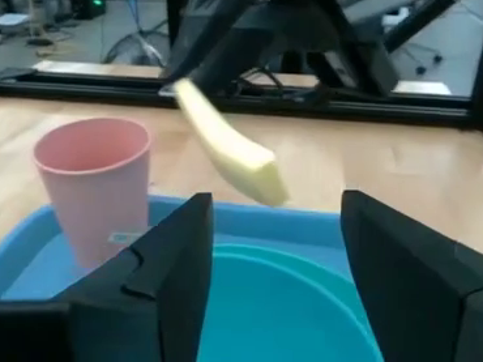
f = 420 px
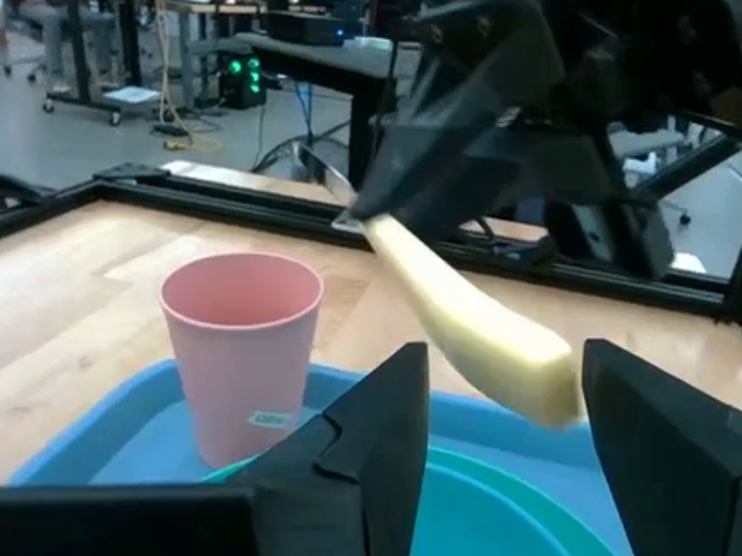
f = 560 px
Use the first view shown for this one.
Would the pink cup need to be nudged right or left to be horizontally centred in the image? right
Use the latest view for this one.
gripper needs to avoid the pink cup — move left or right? right
